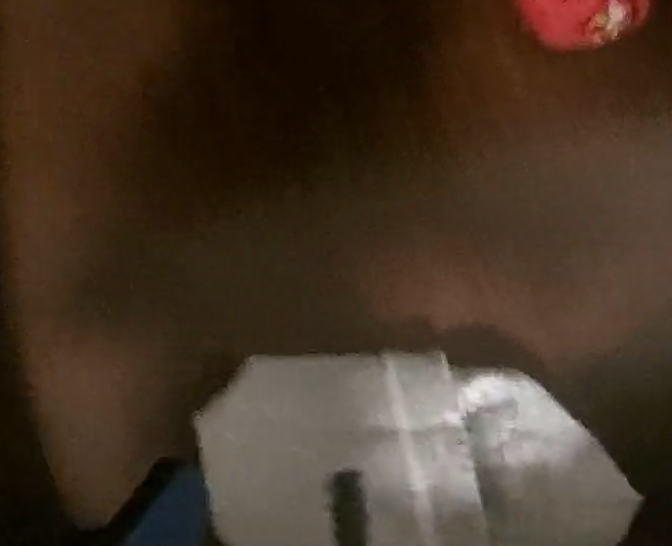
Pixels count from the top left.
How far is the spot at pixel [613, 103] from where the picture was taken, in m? Approximately 0.196 metres.
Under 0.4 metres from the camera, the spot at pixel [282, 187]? yep
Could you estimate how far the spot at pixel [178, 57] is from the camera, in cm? The camera is 18.4 centimetres from the spot at pixel [178, 57].
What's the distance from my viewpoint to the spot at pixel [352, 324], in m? Estimated at 0.178 metres.
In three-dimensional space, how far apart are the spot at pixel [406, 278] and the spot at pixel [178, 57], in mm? Close to 99 millimetres.
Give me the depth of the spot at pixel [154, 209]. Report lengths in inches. I'd estimate 7.0 inches.
